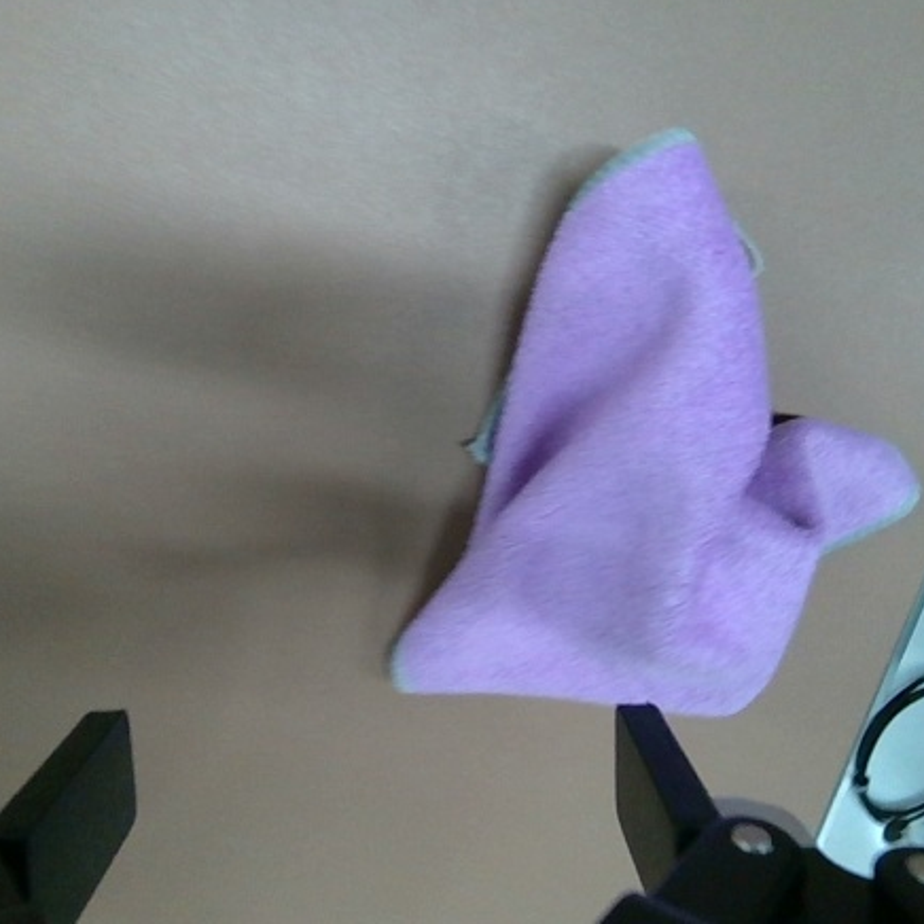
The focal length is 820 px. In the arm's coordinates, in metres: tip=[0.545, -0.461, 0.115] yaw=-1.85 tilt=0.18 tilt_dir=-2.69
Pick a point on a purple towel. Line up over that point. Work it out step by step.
Purple towel: at (653, 530)
Where the gripper would land: (353, 501)
Error right in the image ≈ 0.088 m
Error up in the image ≈ 0.004 m
Image right, in the arm's axes = (cos(yaw), sin(yaw)) = (cos(-1.85), sin(-1.85)) = (-0.276, -0.961)
Image up, in the arm's axes = (-sin(yaw), cos(yaw)) = (0.961, -0.276)
Move = error right * image right + error up * image up = 0.088 * (-0.276, -0.961) + 0.004 * (0.961, -0.276) = (-0.020, -0.086) m
Goal = tip + move = (0.545, -0.461) + (-0.020, -0.086) = (0.525, -0.547) m
Length of the move = sqrt((-0.020)^2 + (-0.086)^2) = 0.088 m
Already lined up (within 0.02 m)? 0.088 >= 0.02, so no
